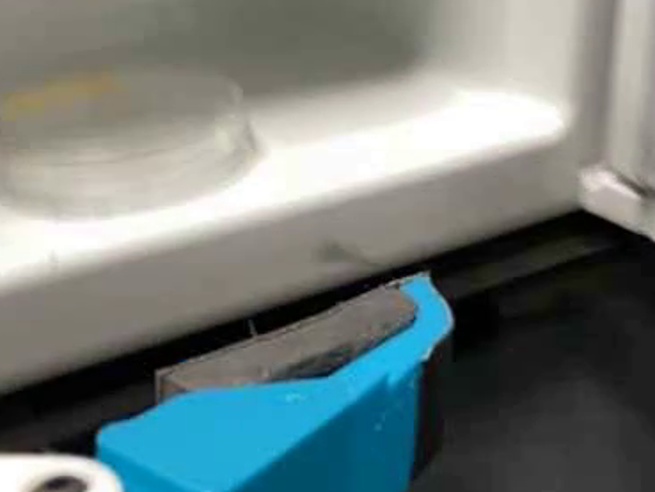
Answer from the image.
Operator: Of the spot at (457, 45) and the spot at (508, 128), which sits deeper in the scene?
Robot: The spot at (457, 45)
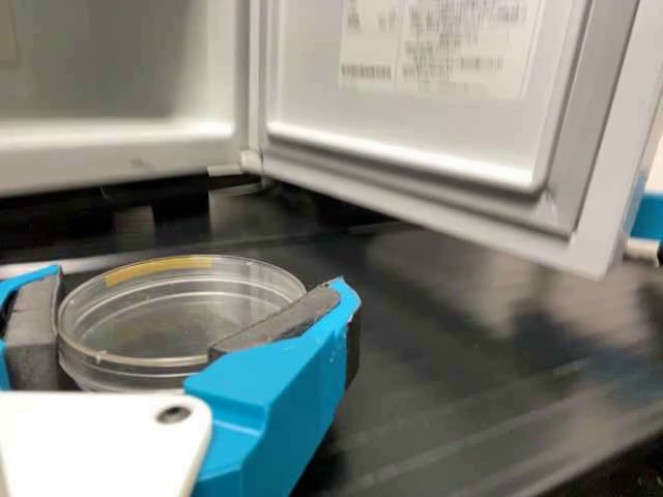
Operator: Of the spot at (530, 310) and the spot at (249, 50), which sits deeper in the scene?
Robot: The spot at (249, 50)
